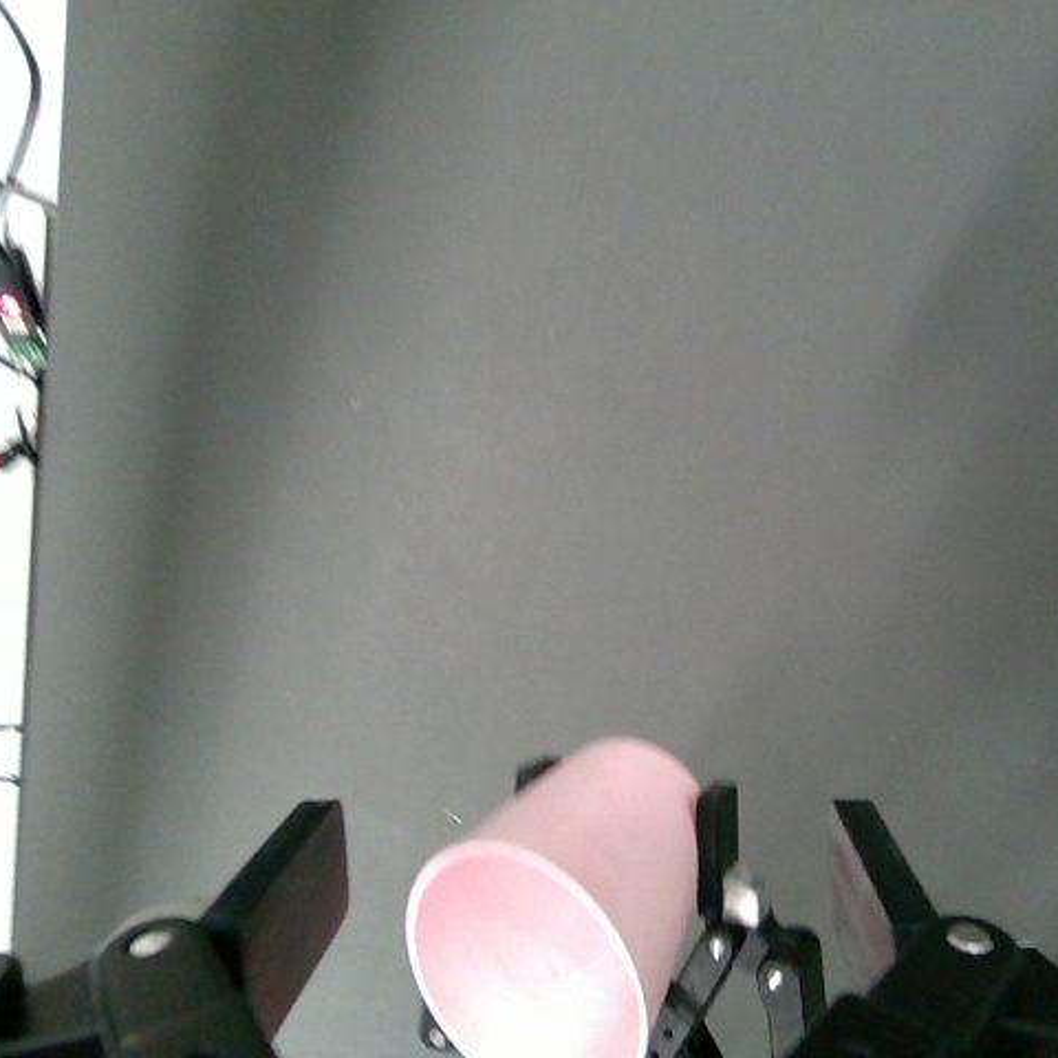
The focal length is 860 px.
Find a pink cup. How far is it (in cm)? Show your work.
Pixel: (545, 924)
Edges: (411, 898), (693, 898)
Span in the image = 693 - 411 = 282 px
Actual span ≈ 8.4 cm
Distance from the camera = focal length × actual span / span in the image = 860 × 8.4 / 282 = 25.6 cm
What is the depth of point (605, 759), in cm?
28.2
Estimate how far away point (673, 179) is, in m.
0.533
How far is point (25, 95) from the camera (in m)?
0.566
